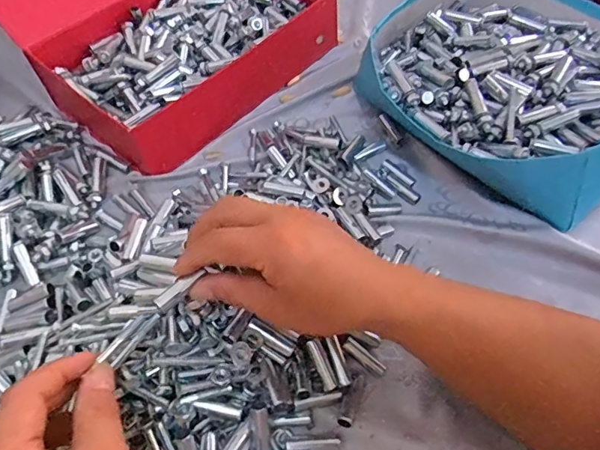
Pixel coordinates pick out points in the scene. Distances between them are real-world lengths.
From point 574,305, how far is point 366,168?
0.23 meters

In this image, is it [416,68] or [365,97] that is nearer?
[416,68]

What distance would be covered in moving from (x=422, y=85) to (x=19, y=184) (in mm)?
399

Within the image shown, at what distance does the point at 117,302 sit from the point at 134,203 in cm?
13.0

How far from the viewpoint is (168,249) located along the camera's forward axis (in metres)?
0.40

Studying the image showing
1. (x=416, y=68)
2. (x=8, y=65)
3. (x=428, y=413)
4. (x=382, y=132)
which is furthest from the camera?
(x=8, y=65)

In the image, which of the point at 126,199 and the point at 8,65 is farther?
the point at 8,65

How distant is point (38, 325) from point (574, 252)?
17.89 inches

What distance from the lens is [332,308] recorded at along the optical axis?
308 mm

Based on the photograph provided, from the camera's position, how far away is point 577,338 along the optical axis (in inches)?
12.25

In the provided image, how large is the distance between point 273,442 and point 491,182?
0.29 m

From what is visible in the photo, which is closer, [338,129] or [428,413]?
[428,413]

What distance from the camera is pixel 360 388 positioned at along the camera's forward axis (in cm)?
37.5

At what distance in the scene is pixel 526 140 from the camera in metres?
0.41

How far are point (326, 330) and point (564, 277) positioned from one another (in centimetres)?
24.4

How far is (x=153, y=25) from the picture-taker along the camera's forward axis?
545mm

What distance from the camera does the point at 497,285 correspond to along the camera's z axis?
0.44 meters

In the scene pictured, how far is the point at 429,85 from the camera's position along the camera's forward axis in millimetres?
455

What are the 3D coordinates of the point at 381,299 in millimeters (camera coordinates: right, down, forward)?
(52, 46, 304)

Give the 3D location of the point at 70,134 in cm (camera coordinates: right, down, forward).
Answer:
(-24.5, -9.8, 52.7)

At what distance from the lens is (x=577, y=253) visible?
41.8 centimetres

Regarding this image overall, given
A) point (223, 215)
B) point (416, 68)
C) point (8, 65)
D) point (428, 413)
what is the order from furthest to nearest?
point (8, 65) > point (416, 68) > point (428, 413) > point (223, 215)

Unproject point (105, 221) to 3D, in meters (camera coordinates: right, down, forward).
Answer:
(-0.183, -0.004, 0.469)
